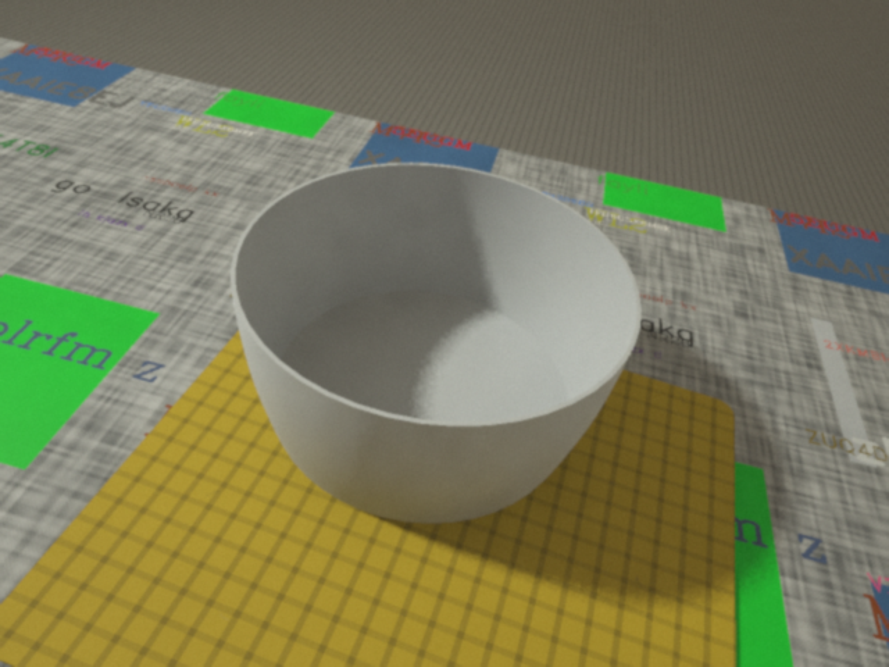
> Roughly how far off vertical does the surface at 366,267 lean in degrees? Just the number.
11
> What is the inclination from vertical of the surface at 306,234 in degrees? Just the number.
5
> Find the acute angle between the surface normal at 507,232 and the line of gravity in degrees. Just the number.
85
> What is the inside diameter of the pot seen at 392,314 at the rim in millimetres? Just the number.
162
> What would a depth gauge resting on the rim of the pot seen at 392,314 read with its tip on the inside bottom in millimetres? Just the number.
74
